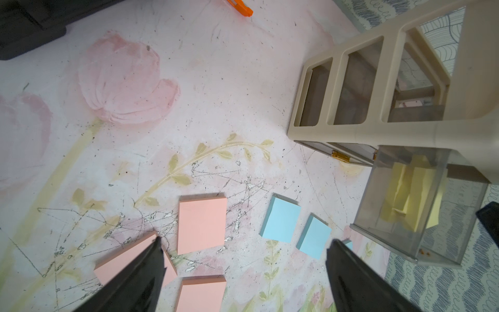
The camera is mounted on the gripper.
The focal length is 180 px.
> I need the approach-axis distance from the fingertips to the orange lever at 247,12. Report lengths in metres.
Around 0.28 m to go.
